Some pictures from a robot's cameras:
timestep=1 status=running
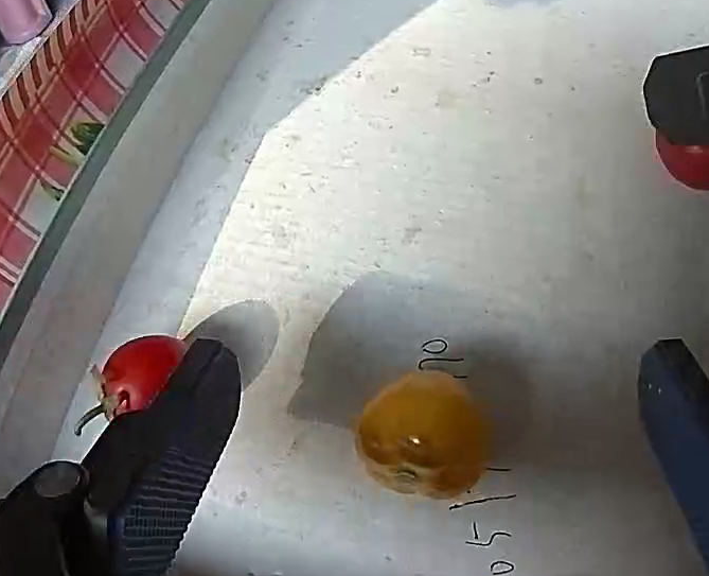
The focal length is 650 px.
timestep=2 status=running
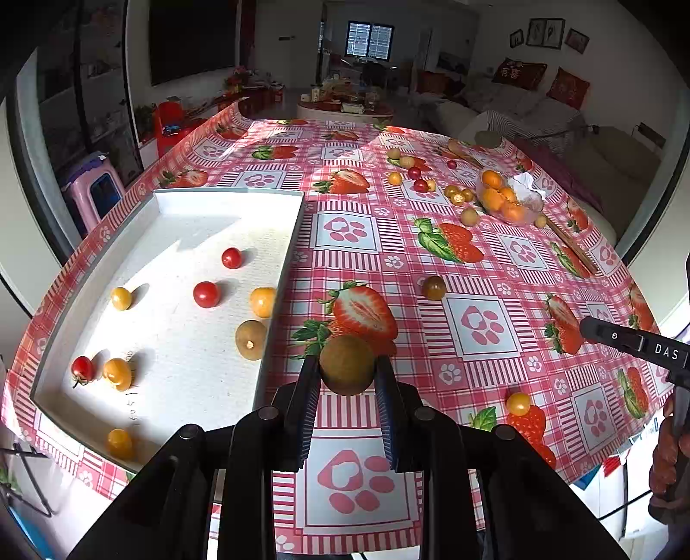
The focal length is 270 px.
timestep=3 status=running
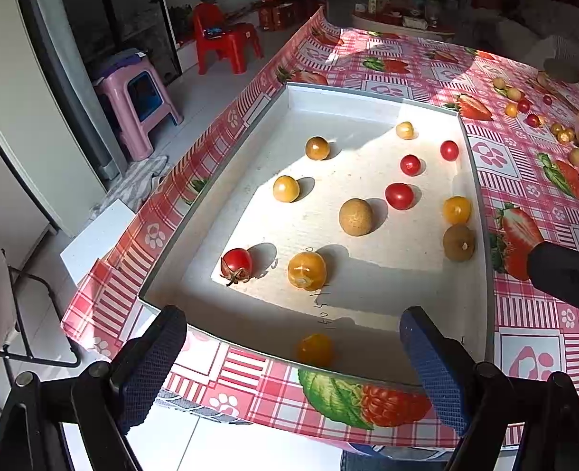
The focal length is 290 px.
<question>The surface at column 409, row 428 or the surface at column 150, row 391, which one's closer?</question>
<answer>The surface at column 150, row 391.</answer>
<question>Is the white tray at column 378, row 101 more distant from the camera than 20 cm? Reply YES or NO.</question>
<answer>YES.</answer>
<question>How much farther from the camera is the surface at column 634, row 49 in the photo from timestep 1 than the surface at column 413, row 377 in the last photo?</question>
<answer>3 cm.</answer>
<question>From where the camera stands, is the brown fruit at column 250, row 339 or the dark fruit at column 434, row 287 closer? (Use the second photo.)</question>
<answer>The brown fruit.</answer>
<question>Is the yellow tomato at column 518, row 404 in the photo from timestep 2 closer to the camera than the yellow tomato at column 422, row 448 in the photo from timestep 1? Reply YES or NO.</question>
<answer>NO.</answer>
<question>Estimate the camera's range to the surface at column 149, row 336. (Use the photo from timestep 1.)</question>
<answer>15 cm.</answer>
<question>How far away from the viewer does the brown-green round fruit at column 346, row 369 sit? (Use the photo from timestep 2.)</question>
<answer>11 cm.</answer>
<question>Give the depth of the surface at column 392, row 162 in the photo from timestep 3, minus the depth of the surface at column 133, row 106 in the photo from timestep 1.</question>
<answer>11 cm.</answer>
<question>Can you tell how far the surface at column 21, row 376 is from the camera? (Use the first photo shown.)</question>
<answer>13 cm.</answer>
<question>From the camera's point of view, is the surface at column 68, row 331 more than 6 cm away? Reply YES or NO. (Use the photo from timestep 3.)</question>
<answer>YES.</answer>
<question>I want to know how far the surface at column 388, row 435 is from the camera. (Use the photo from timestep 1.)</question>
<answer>12 cm.</answer>
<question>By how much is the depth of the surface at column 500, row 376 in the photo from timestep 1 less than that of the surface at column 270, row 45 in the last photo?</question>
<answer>204 cm.</answer>
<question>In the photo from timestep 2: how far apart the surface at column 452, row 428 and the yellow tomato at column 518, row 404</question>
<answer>15 cm.</answer>
